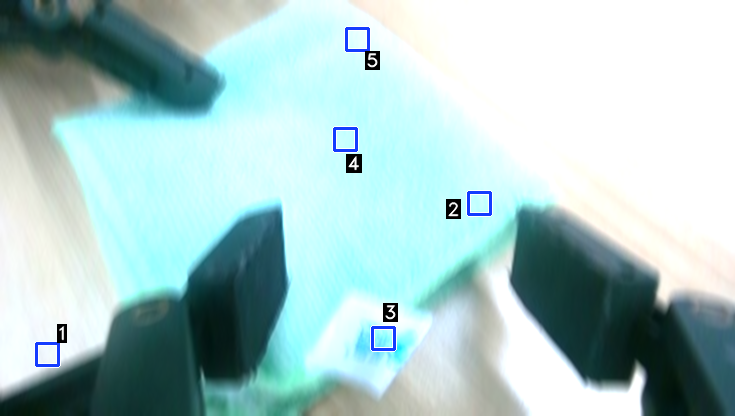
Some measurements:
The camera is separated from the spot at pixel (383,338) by 10.8cm.
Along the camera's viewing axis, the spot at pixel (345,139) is 12.0cm out.
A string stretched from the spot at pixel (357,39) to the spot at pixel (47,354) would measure 15.6cm.
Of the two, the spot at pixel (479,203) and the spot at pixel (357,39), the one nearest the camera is the spot at pixel (479,203).
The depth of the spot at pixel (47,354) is 12.5cm.
